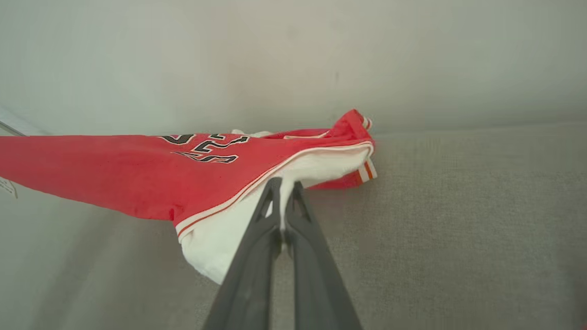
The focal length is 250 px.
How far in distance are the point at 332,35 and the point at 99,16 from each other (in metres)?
0.372

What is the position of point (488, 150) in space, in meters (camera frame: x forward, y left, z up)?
(0.247, -0.194, 0.014)

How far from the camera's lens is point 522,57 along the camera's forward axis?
272 mm

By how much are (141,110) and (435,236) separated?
0.636 meters

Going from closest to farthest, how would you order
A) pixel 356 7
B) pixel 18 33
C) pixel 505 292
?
pixel 505 292 < pixel 356 7 < pixel 18 33

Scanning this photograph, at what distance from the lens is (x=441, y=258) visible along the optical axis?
204mm

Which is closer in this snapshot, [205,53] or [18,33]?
[205,53]

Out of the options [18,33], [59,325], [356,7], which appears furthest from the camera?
[18,33]

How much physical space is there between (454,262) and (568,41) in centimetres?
26.6

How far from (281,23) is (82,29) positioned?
369 mm

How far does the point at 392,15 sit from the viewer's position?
27.5 cm

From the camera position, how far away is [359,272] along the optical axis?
220mm

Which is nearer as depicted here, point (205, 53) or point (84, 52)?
point (205, 53)

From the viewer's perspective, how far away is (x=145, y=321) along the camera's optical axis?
0.273m

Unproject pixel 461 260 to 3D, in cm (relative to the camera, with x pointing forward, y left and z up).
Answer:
(19.8, -13.2, -7.5)

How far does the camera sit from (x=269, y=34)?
33.4 centimetres

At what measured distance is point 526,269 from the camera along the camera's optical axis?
0.179 metres

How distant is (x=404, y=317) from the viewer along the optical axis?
190 millimetres

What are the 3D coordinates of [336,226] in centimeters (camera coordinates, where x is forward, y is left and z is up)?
(25.3, -4.3, -6.1)

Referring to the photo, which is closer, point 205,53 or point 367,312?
point 367,312

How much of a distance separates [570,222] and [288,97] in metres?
0.364

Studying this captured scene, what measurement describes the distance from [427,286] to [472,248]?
4.7 cm

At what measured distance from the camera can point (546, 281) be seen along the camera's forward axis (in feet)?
0.560
